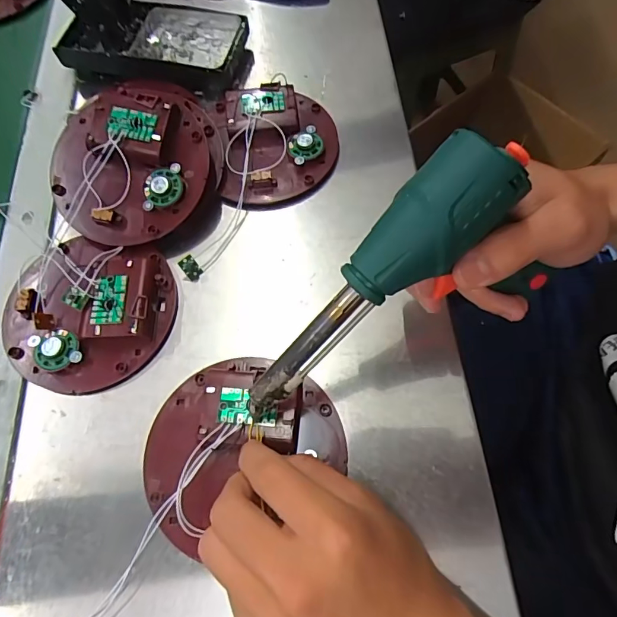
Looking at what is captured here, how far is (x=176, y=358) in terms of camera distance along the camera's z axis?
12.13 inches

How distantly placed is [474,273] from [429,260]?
28mm

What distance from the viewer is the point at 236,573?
199 millimetres

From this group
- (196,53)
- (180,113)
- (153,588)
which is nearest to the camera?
(153,588)

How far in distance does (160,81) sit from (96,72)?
7.0 cm

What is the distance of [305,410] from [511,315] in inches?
5.44

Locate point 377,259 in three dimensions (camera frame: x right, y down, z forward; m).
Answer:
(0.032, -0.023, 0.206)

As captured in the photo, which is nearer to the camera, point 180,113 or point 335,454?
point 335,454

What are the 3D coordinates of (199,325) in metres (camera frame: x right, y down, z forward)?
(-0.078, 0.012, 0.319)

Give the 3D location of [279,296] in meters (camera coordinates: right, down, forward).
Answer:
(-0.021, -0.008, 0.325)

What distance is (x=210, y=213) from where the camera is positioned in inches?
13.73

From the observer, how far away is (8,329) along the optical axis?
1.045 ft

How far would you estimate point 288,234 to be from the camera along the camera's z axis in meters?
0.35

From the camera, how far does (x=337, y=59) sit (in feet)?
1.45

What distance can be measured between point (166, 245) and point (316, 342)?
171mm

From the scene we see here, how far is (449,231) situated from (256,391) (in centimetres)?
12.7

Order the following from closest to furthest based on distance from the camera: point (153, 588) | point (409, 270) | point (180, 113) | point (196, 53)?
point (409, 270), point (153, 588), point (180, 113), point (196, 53)

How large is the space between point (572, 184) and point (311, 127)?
214mm

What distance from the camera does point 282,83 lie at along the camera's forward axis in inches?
15.25

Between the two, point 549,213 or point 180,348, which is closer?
point 549,213

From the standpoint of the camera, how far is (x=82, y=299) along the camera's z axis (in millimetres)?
302

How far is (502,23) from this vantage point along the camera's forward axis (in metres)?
0.87

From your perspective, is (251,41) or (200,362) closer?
(200,362)
